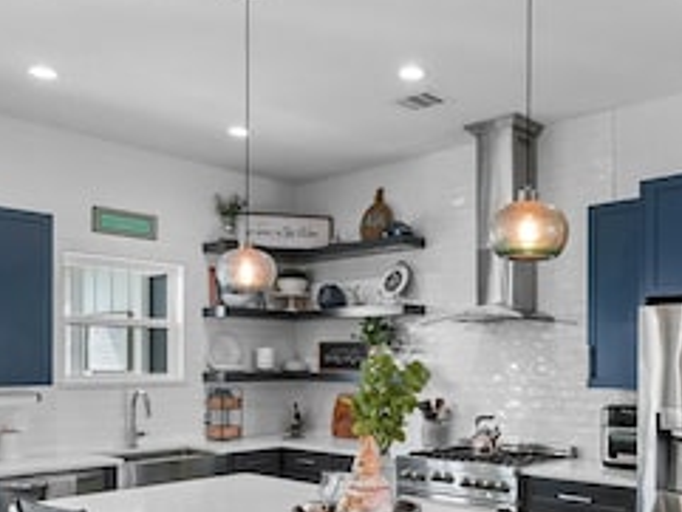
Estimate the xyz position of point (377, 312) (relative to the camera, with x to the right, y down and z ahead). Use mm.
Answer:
(271, 386, 5460)

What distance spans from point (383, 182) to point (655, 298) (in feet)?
9.06

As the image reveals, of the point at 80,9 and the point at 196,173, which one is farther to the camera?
the point at 196,173

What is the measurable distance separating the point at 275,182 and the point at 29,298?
7.29 ft

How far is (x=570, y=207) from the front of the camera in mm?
4851

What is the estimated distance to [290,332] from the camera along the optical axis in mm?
6631

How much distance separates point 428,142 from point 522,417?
6.21ft

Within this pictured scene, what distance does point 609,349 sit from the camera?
420 centimetres

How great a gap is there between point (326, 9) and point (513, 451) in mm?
2642

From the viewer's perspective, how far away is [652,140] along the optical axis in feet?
14.6

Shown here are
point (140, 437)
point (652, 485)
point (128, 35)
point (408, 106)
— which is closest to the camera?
point (652, 485)

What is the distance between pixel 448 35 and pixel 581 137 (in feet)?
4.70

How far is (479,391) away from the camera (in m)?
5.25

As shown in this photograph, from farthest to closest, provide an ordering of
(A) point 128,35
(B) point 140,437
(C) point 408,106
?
(B) point 140,437
(C) point 408,106
(A) point 128,35

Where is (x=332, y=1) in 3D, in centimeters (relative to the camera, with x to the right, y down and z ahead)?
(0, -100, 352)

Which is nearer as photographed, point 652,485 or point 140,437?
point 652,485

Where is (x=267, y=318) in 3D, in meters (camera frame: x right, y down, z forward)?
(-0.51, 0.49, 6.34)

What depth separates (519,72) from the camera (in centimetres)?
420

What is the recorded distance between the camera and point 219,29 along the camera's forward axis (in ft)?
12.8

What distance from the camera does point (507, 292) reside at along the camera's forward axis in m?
4.85

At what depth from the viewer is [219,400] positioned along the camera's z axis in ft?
19.9

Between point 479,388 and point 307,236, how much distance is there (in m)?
1.78
